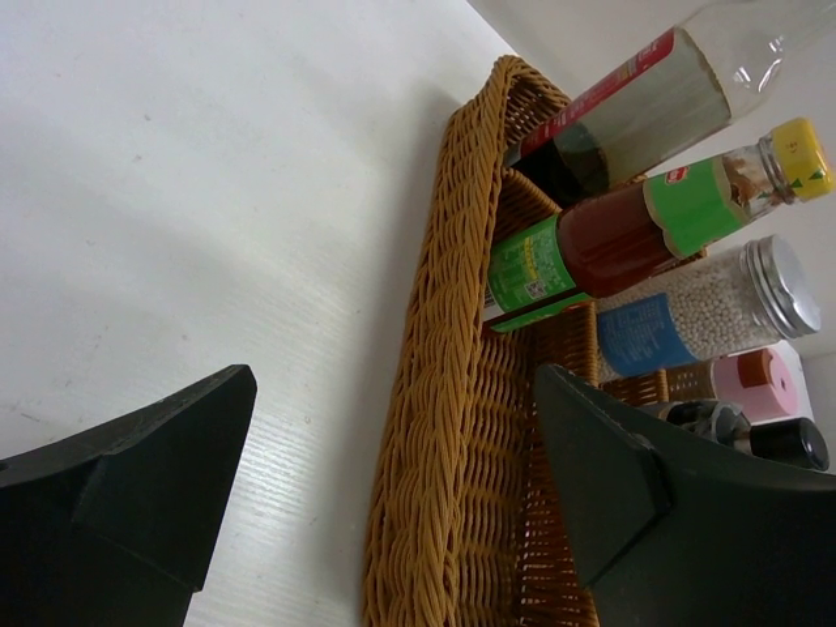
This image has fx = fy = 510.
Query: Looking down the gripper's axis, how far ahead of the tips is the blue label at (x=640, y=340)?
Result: 10.9 centimetres
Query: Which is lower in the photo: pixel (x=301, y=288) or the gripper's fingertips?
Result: the gripper's fingertips
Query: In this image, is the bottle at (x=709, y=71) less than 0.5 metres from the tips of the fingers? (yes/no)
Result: yes
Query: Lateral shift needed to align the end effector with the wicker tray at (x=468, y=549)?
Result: right: 3.6 centimetres
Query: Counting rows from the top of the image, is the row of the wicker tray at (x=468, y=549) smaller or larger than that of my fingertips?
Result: larger
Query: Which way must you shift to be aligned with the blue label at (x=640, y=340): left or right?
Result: right
